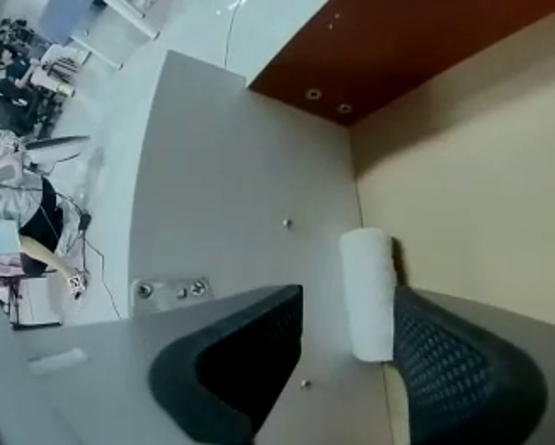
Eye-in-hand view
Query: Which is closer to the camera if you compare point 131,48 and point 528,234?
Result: point 528,234
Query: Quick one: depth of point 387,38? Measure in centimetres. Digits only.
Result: 11
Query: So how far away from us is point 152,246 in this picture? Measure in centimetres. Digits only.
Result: 12
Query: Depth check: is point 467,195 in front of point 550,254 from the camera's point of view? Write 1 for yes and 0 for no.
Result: 0
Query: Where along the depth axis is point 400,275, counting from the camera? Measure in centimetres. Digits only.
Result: 17
